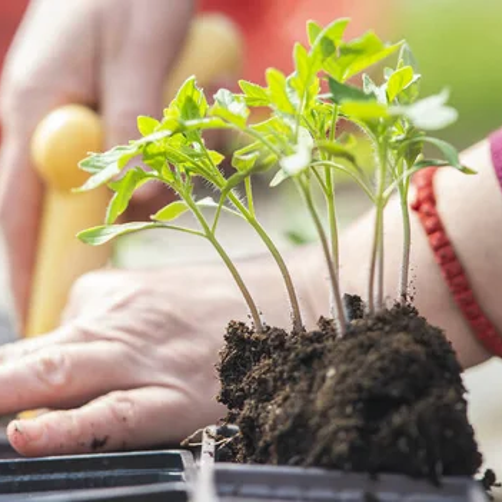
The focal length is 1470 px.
Which is nearest the camera out of the red beaded bracelet @ (455, 268) and point (119, 128)?
[a] the red beaded bracelet @ (455, 268)
[b] point (119, 128)
-> a
Now determine: point (373, 349) or point (166, 299), which is farther from the camera?
[a] point (373, 349)
[b] point (166, 299)
-> b
What is the depth value of point (315, 272)?
[a] 72 cm
[b] 47 cm
-> b
